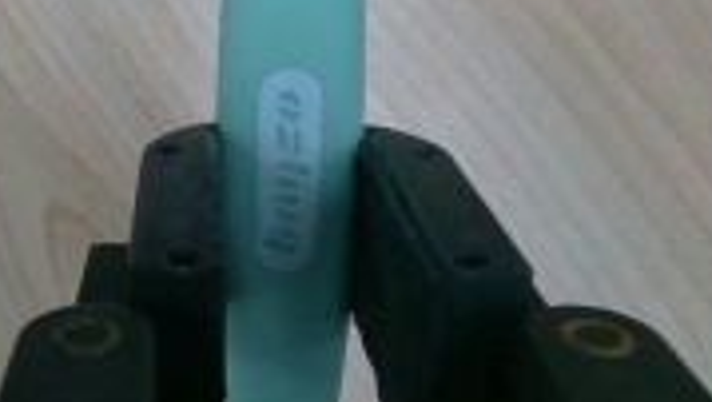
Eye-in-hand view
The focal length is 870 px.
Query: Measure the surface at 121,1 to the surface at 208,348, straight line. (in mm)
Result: 123 mm
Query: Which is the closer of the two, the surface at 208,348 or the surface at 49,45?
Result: the surface at 208,348
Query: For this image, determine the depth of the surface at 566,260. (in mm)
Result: 197 mm
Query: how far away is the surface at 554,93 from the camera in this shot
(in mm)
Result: 197 mm
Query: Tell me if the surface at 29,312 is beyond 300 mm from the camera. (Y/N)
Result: N
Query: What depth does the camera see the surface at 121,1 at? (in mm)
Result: 180 mm
